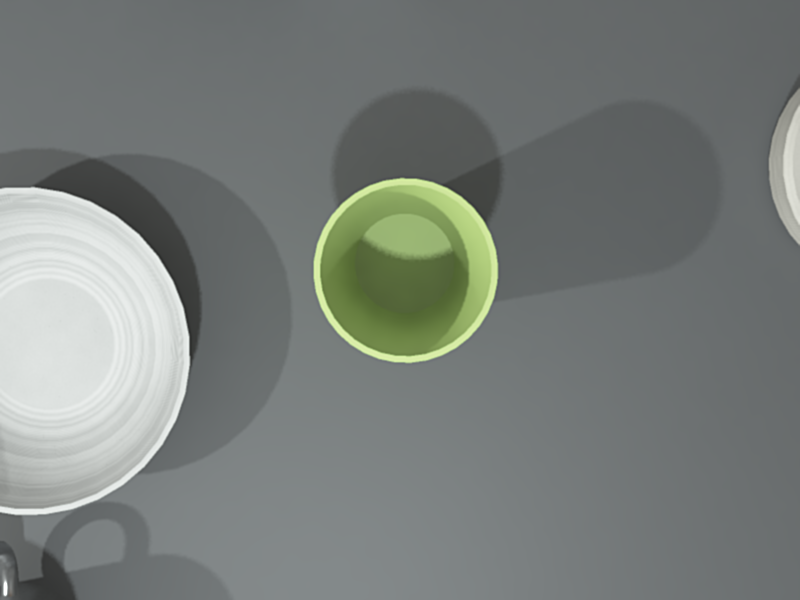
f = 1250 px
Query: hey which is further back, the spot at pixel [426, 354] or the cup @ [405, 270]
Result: The cup @ [405, 270]
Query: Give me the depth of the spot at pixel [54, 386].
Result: About 726 millimeters
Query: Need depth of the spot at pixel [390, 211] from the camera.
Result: About 702 millimeters
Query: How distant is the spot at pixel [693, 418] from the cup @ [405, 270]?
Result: About 190 millimeters
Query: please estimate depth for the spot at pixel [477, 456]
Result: About 733 millimeters
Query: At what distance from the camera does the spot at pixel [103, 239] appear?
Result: About 700 millimeters
